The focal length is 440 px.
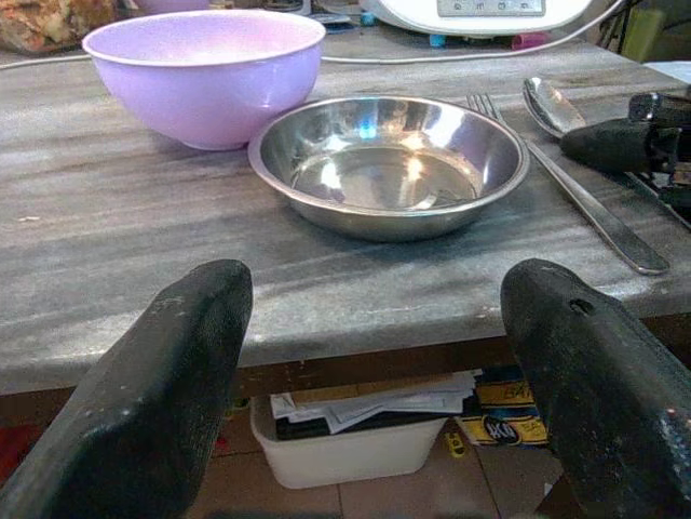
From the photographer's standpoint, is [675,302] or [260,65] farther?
[260,65]

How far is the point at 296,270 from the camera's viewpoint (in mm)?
198

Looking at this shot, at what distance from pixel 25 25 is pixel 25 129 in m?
0.227

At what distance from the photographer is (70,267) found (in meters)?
0.202

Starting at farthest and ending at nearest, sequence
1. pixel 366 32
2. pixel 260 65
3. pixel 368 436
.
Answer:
pixel 368 436 → pixel 366 32 → pixel 260 65

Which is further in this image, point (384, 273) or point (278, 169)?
point (278, 169)

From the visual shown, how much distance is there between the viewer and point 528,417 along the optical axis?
73.0 centimetres

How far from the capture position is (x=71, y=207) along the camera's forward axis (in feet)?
0.799

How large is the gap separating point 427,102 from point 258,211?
0.403 feet

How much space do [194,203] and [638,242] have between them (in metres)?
0.227

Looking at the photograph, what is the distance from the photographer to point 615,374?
0.063 m

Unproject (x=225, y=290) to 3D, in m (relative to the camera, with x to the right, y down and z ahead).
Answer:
(-0.023, 0.006, 0.083)

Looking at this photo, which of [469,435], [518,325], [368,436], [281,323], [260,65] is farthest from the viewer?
[469,435]

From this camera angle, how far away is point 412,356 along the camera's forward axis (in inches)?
7.21

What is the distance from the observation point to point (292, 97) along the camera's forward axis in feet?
0.881

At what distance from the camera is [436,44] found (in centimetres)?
51.9

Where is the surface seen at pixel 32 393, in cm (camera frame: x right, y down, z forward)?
(-12.0, 5.1, 16.6)

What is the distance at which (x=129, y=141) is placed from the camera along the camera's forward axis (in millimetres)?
309

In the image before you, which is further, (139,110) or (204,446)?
(139,110)

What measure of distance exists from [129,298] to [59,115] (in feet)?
0.827

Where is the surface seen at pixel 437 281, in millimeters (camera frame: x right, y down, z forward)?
(39, 10, 193)

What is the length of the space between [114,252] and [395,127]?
0.173m

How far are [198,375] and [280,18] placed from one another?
31.6 centimetres
